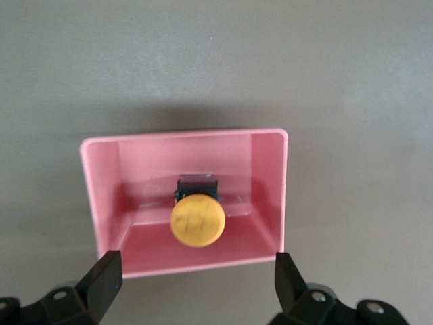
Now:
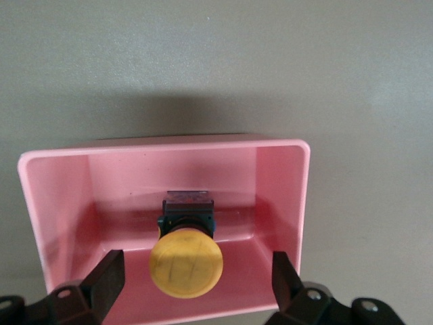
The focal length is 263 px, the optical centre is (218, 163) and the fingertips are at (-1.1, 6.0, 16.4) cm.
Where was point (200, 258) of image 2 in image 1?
[208, 214]
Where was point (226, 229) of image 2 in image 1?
[228, 206]
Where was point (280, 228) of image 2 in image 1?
[269, 202]
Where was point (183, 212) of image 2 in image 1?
[194, 187]
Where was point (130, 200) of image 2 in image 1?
[151, 182]
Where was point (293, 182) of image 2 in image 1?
[276, 162]
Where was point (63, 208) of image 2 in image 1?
[106, 185]
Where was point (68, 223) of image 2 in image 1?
[109, 196]
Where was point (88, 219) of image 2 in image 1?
[120, 196]
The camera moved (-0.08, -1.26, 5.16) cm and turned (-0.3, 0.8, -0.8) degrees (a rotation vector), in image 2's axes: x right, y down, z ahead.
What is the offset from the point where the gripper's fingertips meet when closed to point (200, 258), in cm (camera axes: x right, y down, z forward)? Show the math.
Same point in image 1: (208, 214)
Lens distortion: small
Corrected for the turn = (208, 214) rotated by (0.3, -0.8, 0.8) degrees = (204, 212)
Shift in y = 212 - 258 = -46 px
Pixels from centre = 212 - 163 = 49 px
Depth = (focal length * move down - pixels from centre * move ahead) / shift = (263 * (-1.26) - 49 * 5.16) / (-46) = (-331.38 - 252.84) / (-46) = -584.22 / (-46) = 12.7 cm
Right of the camera = (x - centre x) * depth / focal length = (200 - 218) * 12.7 / 263 = -0.9 cm
Down from the camera = (y - centre y) * depth / focal length = (258 - 163) * 12.7 / 263 = 4.6 cm
From the fingertips = (right, down, depth) - fingertips = (-0.9, 4.6, 12.7) - (-1.1, 6.0, 16.4) = (0.2, -1.4, -3.7) cm
If I closed now, would that point be between the fingertips? maybe
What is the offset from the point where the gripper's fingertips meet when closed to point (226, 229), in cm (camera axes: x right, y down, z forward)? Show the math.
Same point in image 1: (228, 206)
Lens distortion: small
Corrected for the turn = (228, 206) rotated by (0.3, -0.8, 0.8) degrees = (224, 205)
Shift in y = 205 - 229 = -24 px
Pixels from centre = 205 - 163 = 42 px
Depth = (focal length * move down - pixels from centre * move ahead) / shift = (263 * (-1.26) - 42 * 5.16) / (-24) = (-331.38 - 216.72) / (-24) = -548.1 / (-24) = 22.8 cm
Right of the camera = (x - centre x) * depth / focal length = (226 - 218) * 22.8 / 263 = 0.7 cm
Down from the camera = (y - centre y) * depth / focal length = (229 - 163) * 22.8 / 263 = 5.7 cm
From the fingertips = (right, down, depth) - fingertips = (0.7, 5.7, 22.8) - (-1.1, 6.0, 16.4) = (1.8, -0.3, 6.4) cm
If I closed now, would that point be between the fingertips? no
